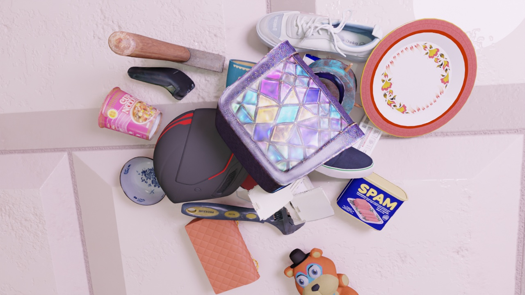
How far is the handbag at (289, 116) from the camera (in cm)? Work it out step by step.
Opposite edges: (242, 75), (318, 168)
Actual span ≈ 20.3 cm
Apparent span = √((318 - 242)² + (168 - 75)²) = 120 px
Focal length ≈ 380 px
Depth = focal length × actual span / apparent span = 380 × 20.3 / 120 = 64.3 cm
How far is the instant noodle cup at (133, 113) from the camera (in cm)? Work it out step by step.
Opposite edges: (102, 103), (158, 127)
Actual span ≈ 13.2 cm
Apparent span = √((158 - 102)² + (127 - 103)²) = 61 px
Depth = focal length × actual span / apparent span = 380 × 13.2 / 61 = 82.2 cm
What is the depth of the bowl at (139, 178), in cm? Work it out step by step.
Opposite edges: (132, 158), (149, 205)
Actual span ≈ 11.4 cm
Apparent span = √((149 - 132)² + (205 - 158)²) = 50 px
Depth = focal length × actual span / apparent span = 380 × 11.4 / 50 = 86.6 cm
